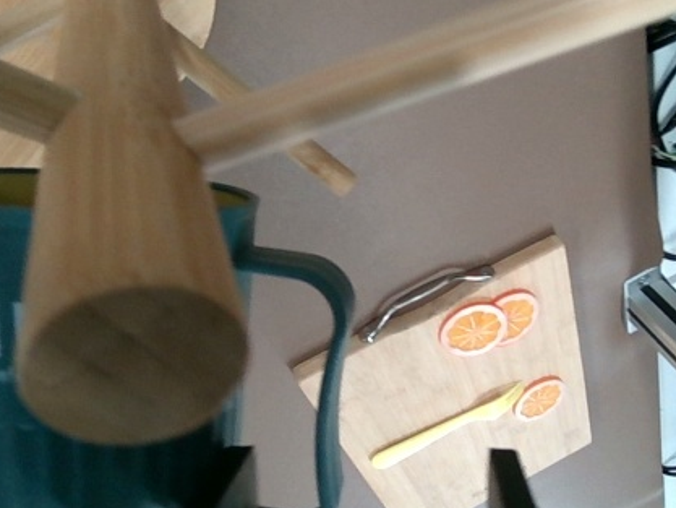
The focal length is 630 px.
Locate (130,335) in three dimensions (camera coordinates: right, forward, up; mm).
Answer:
(-21, 67, -8)

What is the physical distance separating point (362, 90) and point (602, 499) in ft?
3.006

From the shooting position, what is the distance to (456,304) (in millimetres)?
490

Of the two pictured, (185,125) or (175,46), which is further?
(175,46)

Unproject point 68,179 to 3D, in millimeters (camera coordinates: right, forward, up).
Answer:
(-34, 83, 9)

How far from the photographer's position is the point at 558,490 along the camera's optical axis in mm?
777

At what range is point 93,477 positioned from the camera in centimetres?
12.6

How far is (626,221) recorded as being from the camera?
0.514 meters

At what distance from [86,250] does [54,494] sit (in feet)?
0.256

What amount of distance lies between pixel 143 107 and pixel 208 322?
0.047m

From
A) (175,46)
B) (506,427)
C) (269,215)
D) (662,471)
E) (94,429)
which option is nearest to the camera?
(94,429)

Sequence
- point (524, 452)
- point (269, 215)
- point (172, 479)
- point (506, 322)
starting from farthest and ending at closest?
1. point (524, 452)
2. point (506, 322)
3. point (269, 215)
4. point (172, 479)

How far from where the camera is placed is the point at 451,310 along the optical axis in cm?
49.2

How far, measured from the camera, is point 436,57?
80 mm

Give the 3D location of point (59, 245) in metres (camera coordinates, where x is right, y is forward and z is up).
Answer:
(-0.030, 0.072, 0.001)

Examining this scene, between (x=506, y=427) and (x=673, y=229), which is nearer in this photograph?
(x=673, y=229)

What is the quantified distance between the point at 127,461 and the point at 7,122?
67 mm

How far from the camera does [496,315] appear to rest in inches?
19.66

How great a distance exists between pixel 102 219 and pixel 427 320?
1.413 ft

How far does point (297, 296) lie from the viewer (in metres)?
0.458

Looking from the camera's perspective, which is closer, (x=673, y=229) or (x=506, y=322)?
(x=506, y=322)

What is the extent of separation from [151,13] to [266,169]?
24.2 centimetres

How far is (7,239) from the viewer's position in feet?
0.382
